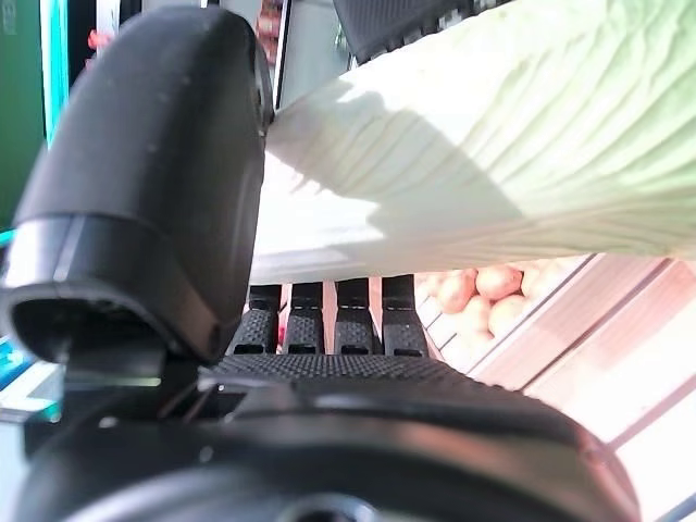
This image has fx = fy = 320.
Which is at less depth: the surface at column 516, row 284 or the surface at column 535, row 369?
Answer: the surface at column 535, row 369
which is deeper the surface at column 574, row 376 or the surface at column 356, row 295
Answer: the surface at column 574, row 376
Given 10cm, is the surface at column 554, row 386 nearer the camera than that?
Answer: nope
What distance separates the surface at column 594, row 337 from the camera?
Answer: 29.2cm
